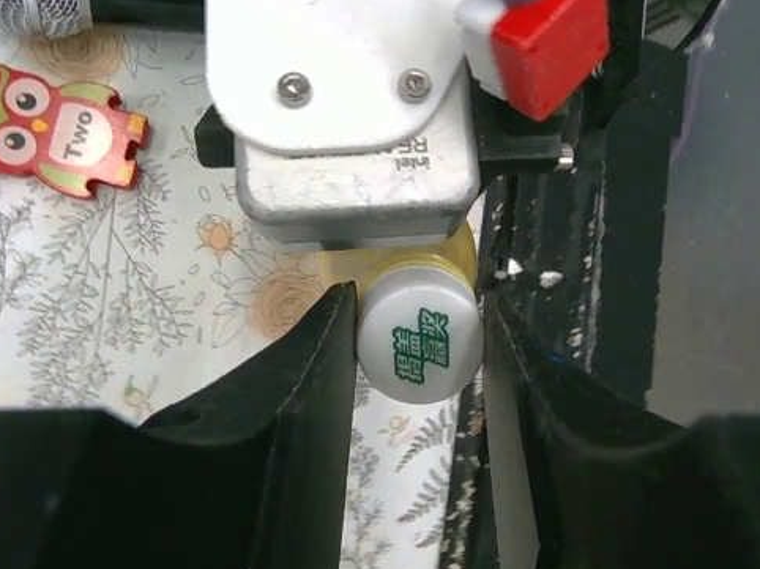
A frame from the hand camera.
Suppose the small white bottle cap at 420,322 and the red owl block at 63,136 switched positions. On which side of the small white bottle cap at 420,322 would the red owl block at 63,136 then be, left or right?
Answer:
Right.
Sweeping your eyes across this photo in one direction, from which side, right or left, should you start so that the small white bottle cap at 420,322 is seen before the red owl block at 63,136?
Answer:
Right.
